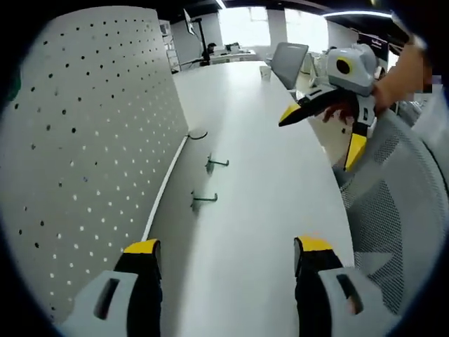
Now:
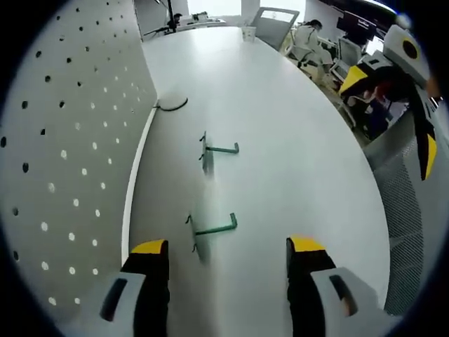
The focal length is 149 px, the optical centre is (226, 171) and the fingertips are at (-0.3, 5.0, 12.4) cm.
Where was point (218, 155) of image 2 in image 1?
[216, 166]
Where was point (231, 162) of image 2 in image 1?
[223, 170]
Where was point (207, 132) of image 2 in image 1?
[212, 152]
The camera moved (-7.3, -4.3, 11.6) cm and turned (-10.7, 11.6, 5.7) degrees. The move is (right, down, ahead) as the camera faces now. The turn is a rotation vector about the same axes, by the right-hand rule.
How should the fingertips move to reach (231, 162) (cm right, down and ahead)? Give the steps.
Match in image 1: (223, 170)
Lens distortion: small
Corrected for the turn = (223, 170) rotated by (10.7, -11.6, -5.7) degrees = (190, 143)
Disparity in x = 190 - 231 = -41 px
Pixels from centre = 190 - 226 = -36 px
Depth = (focal length × move right - pixels from centre × move ahead) / disparity = (149 × (-7.3) - (-36) × 11.6) / (-41) = (-1087.7 - (-417.6)) / (-41) = -670.1 / (-41) = 16.3 cm
Right of the camera = (x - centre x) × depth / focal length = (231 - 226) × 16.3 / 149 = 0.5 cm
Down from the camera = (y - centre y) × depth / focal length = (162 - 171) × 16.3 / 149 = -1.0 cm
From the fingertips = (right, down, depth) - fingertips = (0.5, -1.0, 16.3) - (-0.3, 5.0, 12.4) = (0.8, -6.0, 3.9) cm
Between the fingers? no
